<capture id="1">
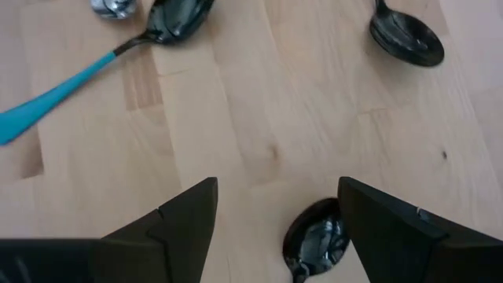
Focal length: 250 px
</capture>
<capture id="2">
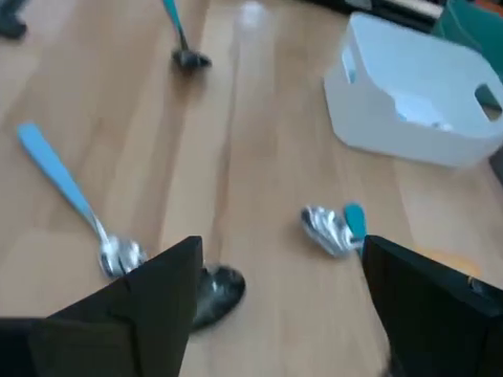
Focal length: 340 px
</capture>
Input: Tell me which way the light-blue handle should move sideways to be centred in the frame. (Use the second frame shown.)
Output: right
